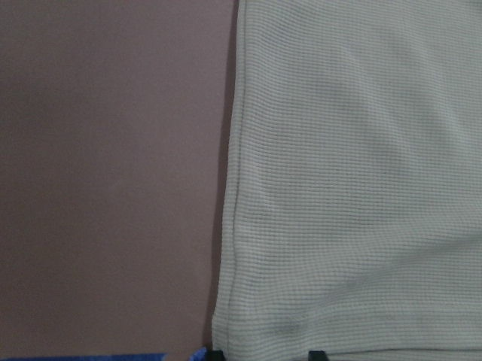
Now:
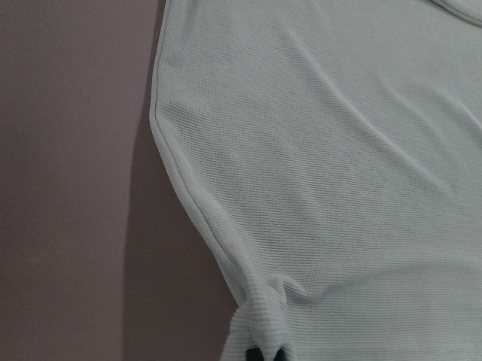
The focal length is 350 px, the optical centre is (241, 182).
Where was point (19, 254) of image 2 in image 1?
[92, 182]
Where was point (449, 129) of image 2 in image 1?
out of view
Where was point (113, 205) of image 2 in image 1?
[202, 122]
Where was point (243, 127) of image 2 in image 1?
[361, 22]
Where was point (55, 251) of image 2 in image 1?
[135, 179]
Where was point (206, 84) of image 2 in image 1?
out of view
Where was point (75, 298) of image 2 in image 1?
[163, 239]
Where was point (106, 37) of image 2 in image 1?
out of view
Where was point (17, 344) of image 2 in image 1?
[96, 295]
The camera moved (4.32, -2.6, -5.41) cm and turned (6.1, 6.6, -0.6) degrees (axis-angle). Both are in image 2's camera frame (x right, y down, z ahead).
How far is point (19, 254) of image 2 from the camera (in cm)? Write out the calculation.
In image 1: (92, 182)
Lens distortion: small
Without the rotation = (92, 182) rotated by (-6.1, -6.6, 0.6) degrees = (40, 219)
Disparity in y = 219 - 254 = -35 px
Pixels from centre = 219 - 182 = 37 px
Depth = (focal length * move down - pixels from centre * move ahead) / disparity = (350 * (-2.6) - 37 * (-5.41)) / (-35) = (-910 - (-200.17)) / (-35) = -709.83 / (-35) = 20.3 cm
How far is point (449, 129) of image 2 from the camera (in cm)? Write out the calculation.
In image 1: out of view, so can't triangulate
Estimated depth: about 33.7 cm
